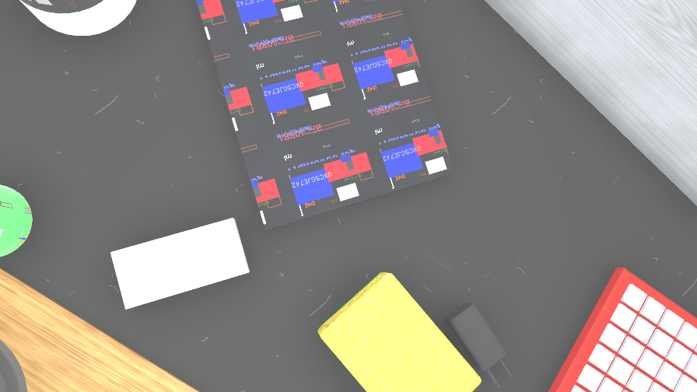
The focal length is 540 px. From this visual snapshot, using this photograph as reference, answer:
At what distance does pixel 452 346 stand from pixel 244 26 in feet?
0.97

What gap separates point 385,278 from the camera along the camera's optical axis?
0.40 m

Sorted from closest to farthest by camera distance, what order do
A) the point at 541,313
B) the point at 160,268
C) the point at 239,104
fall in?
the point at 160,268
the point at 239,104
the point at 541,313

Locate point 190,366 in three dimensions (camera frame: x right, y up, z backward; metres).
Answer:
(-0.118, -0.128, -0.408)

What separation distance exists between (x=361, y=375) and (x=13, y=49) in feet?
1.18

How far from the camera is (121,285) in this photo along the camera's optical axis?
385 mm

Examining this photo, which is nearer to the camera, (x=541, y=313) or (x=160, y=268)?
(x=160, y=268)

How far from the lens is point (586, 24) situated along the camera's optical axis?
0.42 m

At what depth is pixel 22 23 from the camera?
0.42m

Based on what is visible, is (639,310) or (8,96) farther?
(639,310)

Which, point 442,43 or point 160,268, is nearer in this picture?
point 160,268

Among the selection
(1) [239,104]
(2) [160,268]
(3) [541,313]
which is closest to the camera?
(2) [160,268]

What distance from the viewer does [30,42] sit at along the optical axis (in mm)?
417

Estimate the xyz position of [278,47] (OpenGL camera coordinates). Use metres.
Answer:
(-0.056, 0.118, -0.431)

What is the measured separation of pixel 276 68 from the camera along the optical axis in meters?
0.43

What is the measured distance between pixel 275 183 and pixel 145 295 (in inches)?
4.88

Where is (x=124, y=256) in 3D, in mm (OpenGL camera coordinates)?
(-160, -43, -387)

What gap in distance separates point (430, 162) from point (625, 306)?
20.0 cm

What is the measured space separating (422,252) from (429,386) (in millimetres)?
103

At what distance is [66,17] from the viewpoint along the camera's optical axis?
1.282 ft

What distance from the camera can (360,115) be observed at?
1.426ft

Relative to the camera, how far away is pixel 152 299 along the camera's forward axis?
386mm

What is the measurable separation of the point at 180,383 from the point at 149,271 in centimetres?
8.8
